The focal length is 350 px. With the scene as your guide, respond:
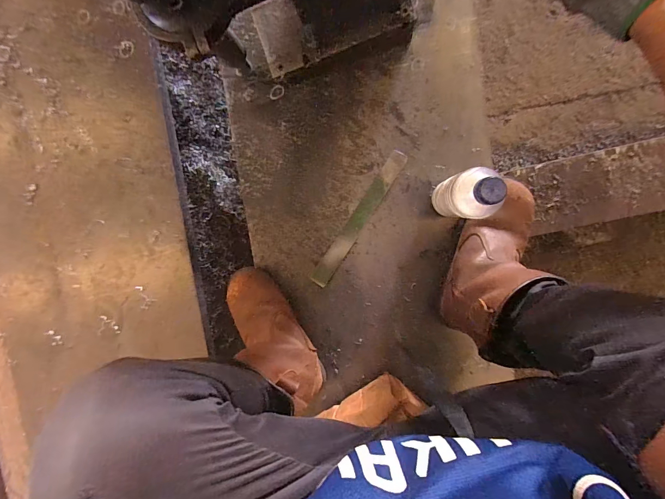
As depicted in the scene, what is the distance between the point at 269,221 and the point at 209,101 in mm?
553

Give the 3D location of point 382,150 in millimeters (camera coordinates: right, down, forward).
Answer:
(89, -176, 617)

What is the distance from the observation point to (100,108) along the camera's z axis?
0.653 m

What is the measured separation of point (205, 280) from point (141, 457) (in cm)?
82.5

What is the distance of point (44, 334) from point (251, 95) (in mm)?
642

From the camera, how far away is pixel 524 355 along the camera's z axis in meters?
0.379

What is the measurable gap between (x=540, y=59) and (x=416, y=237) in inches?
43.36

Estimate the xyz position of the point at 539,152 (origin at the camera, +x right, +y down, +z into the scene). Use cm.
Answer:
(82.8, -38.9, 138.3)

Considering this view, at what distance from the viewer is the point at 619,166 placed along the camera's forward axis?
946 millimetres

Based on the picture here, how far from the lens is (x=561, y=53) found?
1242 millimetres

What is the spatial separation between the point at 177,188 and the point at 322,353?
1.373 feet

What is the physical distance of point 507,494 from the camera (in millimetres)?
218

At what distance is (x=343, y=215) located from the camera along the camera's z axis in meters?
0.637

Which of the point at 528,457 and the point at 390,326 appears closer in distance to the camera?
the point at 528,457

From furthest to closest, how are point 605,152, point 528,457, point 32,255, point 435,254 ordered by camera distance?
1. point 605,152
2. point 32,255
3. point 435,254
4. point 528,457

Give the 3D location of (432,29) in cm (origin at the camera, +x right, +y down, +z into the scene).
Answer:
(16.9, -37.1, 58.2)

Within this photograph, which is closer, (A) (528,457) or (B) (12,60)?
(A) (528,457)

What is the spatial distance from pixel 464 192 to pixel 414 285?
0.249 metres

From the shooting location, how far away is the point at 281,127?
0.631 m

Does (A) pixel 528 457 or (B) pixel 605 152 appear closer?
(A) pixel 528 457

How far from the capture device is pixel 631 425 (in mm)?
231

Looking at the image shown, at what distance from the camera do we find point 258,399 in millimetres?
446

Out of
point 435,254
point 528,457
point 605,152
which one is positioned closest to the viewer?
point 528,457
